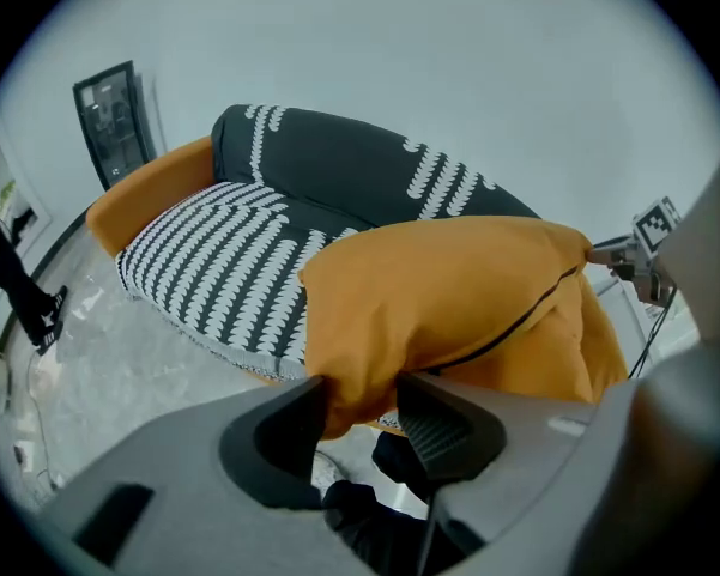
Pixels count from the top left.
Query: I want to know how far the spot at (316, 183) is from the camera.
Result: 0.570 m
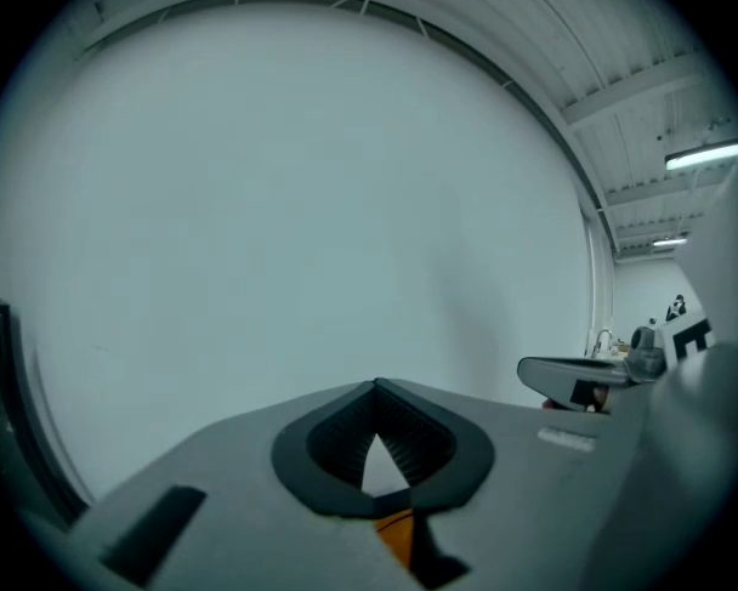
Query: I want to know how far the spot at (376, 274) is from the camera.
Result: 0.350 m
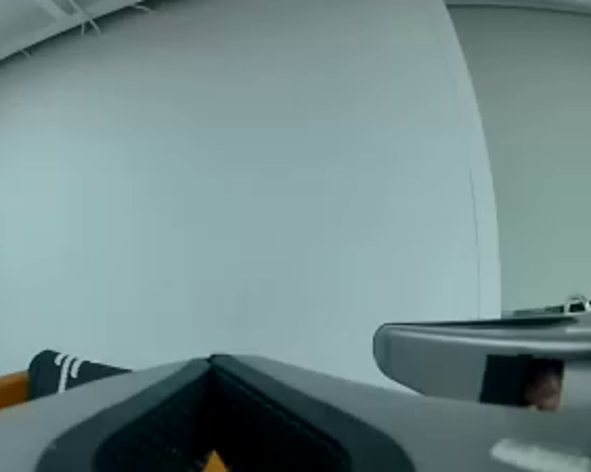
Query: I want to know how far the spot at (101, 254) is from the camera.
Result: 1.392 m
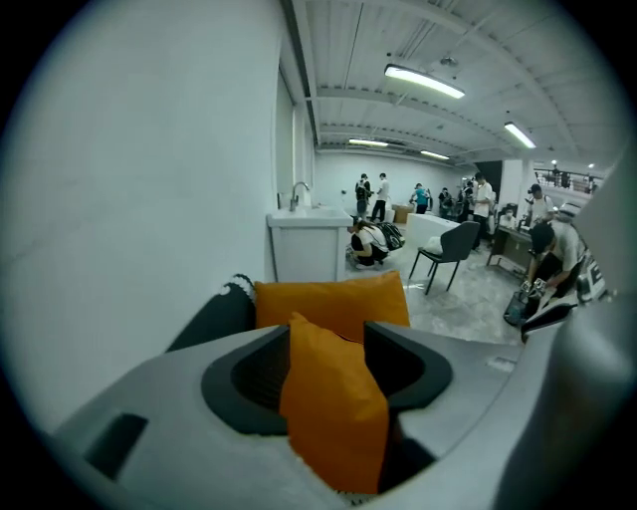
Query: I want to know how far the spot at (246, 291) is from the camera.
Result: 0.481 m
